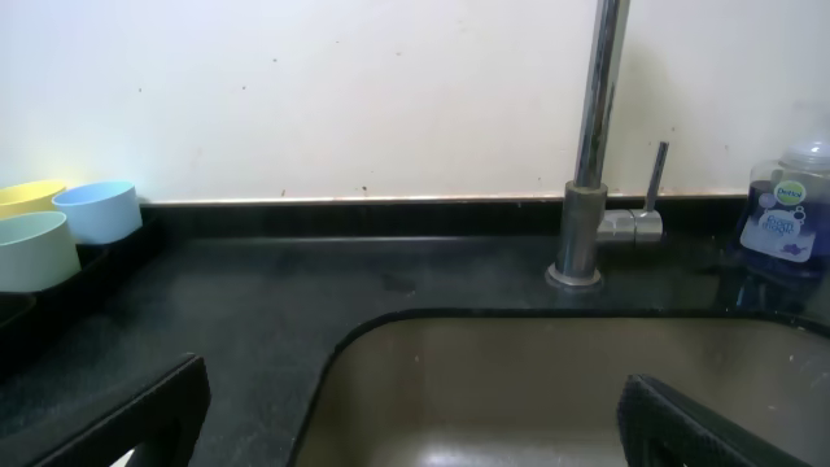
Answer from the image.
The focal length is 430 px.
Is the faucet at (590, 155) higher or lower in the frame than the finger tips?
higher

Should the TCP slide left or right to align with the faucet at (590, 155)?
right

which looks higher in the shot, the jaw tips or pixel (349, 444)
the jaw tips

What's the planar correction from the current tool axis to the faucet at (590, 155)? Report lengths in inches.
right 6.0 in, then down 1.5 in

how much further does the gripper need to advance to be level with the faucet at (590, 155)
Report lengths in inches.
11.9 in

